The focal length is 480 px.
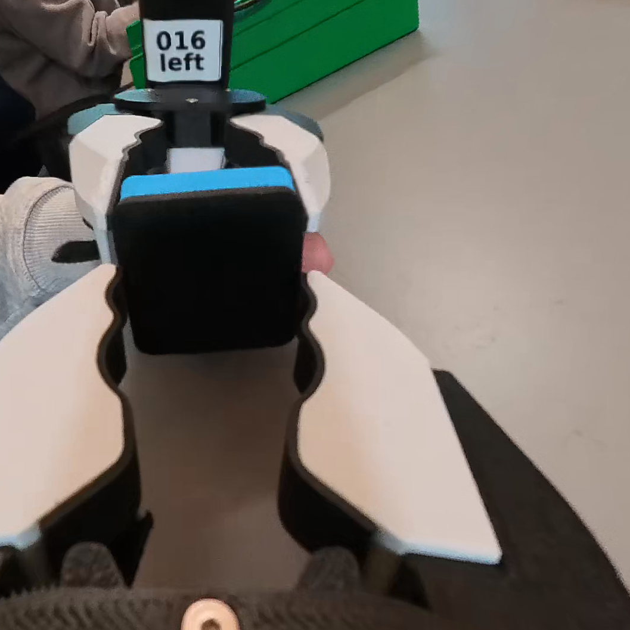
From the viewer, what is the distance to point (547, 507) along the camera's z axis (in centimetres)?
7.8

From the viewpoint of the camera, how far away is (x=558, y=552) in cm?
7.2

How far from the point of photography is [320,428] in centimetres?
8.2

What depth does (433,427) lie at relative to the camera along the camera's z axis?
0.286ft

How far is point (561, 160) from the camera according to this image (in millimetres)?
298

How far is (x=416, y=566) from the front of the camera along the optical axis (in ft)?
0.219

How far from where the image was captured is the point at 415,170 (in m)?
0.334

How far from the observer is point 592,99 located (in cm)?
32.8

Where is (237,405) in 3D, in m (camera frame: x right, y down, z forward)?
(-0.042, 0.045, 0.238)

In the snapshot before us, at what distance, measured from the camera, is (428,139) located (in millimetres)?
354
